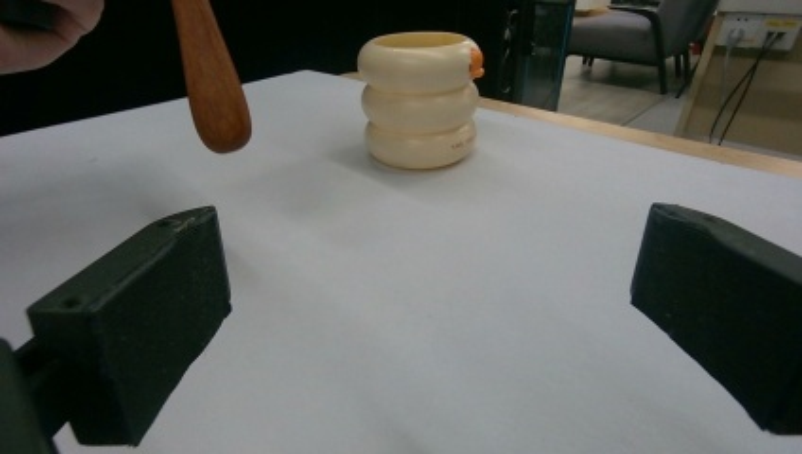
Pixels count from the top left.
deeper object, the handle at [218, 106] vs the cup at [418, 67] = The cup
grip width for the cup at [418, 67] = 3.8 inches
